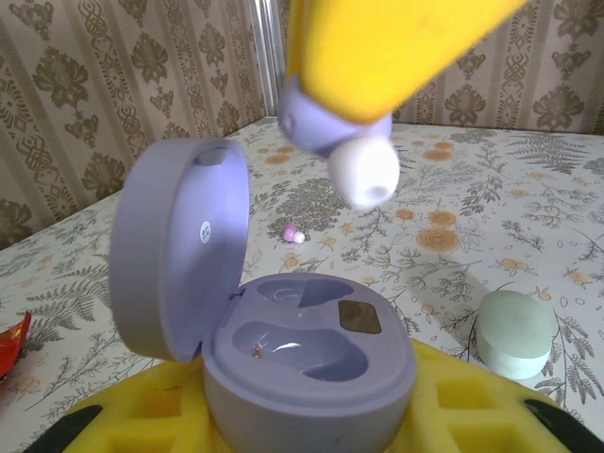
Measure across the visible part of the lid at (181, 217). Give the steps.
True size ≈ 3.5 cm
Opposite edges: (164, 357), (191, 139)
Apparent size = sqrt((191 - 164)^2 + (357 - 139)^2) = 220 px
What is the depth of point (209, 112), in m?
0.69
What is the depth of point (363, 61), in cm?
5.2
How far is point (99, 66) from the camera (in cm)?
50.2
